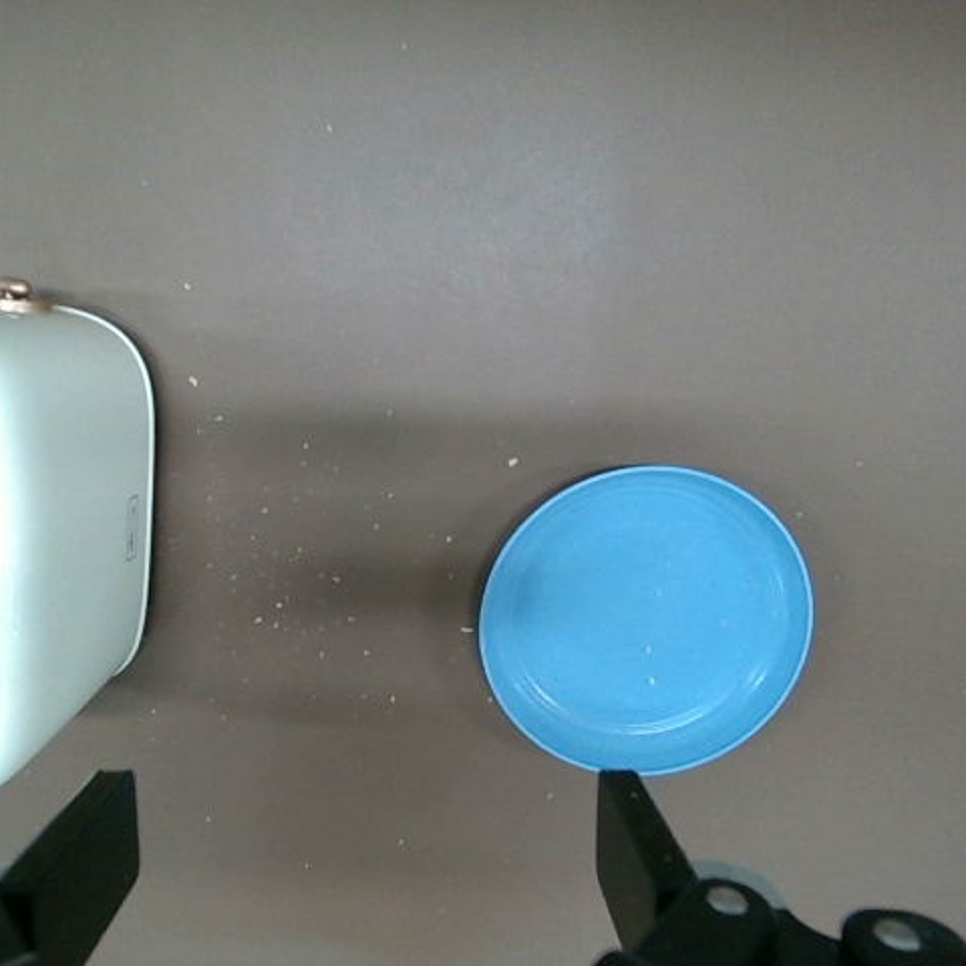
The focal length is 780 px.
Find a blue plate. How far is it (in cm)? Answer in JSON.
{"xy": [647, 612], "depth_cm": 48.2}
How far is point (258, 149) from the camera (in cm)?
43.2
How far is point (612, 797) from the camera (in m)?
0.139
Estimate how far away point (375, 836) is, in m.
0.530
